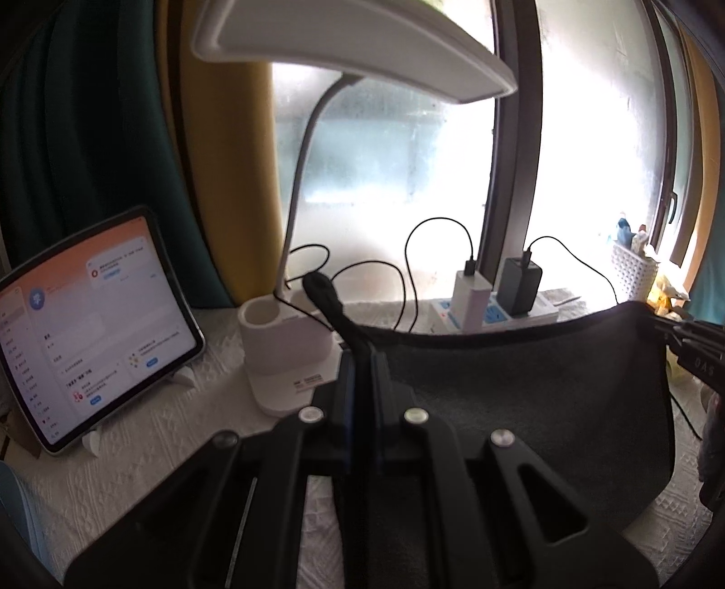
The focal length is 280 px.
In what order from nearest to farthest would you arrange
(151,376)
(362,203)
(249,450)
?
(249,450) < (151,376) < (362,203)

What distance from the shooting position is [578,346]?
15.9cm

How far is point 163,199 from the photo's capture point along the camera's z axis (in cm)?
23.1

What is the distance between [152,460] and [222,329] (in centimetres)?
19.6

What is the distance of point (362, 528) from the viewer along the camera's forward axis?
0.310 ft

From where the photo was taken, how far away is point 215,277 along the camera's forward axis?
31.4cm

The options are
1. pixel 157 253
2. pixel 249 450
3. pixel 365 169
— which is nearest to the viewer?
pixel 249 450

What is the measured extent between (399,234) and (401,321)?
0.201 m

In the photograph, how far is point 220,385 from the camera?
0.252m

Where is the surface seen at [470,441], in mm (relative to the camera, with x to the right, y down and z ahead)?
(31, 42, 67)

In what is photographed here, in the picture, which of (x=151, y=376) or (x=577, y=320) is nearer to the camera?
(x=577, y=320)

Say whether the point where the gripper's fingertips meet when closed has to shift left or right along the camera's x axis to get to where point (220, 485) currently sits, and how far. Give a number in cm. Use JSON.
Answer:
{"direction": "left", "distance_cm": 3.2}

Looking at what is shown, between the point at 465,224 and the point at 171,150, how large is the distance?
498mm

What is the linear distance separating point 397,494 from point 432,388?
63 millimetres

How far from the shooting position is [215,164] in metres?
0.234

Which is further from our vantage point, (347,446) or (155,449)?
(155,449)

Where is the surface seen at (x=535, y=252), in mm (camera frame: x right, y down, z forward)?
(389, -94, 523)

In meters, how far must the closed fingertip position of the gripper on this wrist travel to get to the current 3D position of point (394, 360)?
0.039

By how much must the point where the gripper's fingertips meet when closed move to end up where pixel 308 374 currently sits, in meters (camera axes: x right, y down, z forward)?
(-0.051, 0.044, 0.133)

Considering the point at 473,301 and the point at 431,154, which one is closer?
the point at 473,301

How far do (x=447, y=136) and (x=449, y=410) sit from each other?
441 millimetres

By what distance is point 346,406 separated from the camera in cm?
7.9

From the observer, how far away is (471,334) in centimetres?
17.5

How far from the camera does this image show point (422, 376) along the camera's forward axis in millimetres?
154

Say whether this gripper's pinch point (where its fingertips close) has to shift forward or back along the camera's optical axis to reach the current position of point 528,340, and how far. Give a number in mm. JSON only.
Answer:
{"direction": "forward", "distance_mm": 38}

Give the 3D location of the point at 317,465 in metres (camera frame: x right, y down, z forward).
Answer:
(-0.011, 0.046, 0.063)

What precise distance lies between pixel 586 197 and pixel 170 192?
79.6 cm
